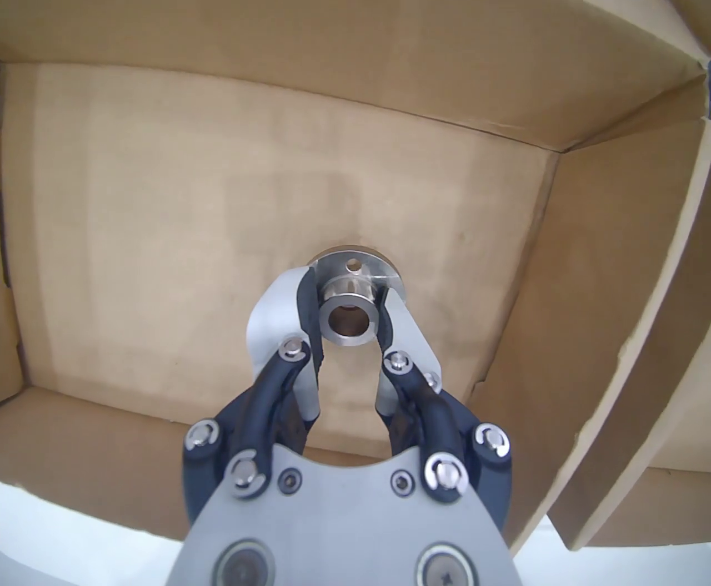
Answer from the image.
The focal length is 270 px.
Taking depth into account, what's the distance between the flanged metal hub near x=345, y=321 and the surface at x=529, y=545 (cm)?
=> Approximately 26.6 centimeters.
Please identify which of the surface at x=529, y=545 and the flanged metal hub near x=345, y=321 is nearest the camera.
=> The flanged metal hub near x=345, y=321 is nearer.
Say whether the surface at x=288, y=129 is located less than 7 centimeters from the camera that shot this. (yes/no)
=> No.
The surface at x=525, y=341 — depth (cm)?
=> Depth: 12.8 centimeters.
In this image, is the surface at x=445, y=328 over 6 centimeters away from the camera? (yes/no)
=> Yes.
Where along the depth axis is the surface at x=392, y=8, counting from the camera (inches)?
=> 2.9 inches.
